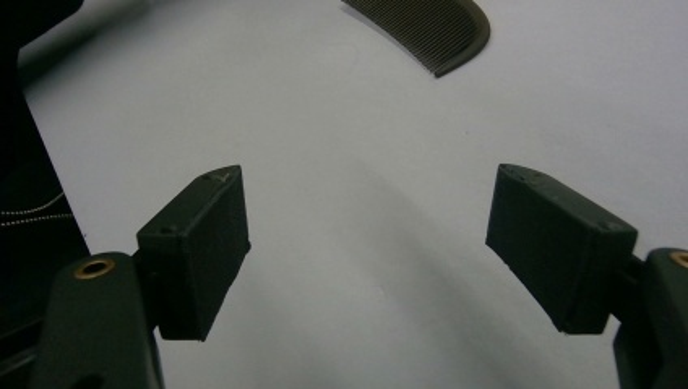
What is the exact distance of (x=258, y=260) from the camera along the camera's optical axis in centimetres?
16.9

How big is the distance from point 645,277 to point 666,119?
0.131m

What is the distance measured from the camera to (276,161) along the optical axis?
0.647 ft

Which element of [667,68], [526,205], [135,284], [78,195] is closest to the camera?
[135,284]

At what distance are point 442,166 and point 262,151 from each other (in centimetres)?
10.1

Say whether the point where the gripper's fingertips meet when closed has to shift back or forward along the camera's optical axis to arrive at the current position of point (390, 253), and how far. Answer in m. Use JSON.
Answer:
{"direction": "forward", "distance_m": 0.042}

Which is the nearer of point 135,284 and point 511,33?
point 135,284

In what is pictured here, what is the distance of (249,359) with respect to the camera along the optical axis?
5.79 inches

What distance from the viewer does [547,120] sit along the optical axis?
0.546ft

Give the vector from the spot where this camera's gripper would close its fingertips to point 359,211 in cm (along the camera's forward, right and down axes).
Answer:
(5.6, -0.1, 0.2)

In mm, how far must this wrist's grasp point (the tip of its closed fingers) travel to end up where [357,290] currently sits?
51

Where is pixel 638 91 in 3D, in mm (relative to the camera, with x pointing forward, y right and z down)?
(162, 137, -48)

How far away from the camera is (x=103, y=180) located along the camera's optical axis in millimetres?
226

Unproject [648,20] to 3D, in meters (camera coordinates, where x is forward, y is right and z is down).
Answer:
(0.181, 0.157, -0.090)

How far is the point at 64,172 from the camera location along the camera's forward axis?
0.240 m

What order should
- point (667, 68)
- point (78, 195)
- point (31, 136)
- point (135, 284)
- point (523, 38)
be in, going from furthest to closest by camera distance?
point (31, 136)
point (78, 195)
point (523, 38)
point (667, 68)
point (135, 284)

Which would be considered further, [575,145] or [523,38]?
[523,38]

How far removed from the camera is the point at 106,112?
0.264 metres

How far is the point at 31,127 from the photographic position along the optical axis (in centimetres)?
30.3

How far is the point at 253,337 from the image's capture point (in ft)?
0.495

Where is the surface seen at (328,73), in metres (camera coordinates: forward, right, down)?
(0.222, -0.009, -0.076)

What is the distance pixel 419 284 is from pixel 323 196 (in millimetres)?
64

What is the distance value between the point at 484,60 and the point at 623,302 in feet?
0.527

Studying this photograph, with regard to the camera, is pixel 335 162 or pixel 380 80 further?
pixel 380 80

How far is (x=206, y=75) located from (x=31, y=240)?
159mm

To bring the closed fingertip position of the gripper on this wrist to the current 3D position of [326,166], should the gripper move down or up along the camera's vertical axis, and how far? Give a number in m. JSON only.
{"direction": "up", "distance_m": 0.021}

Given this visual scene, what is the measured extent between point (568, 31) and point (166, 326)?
0.230 metres
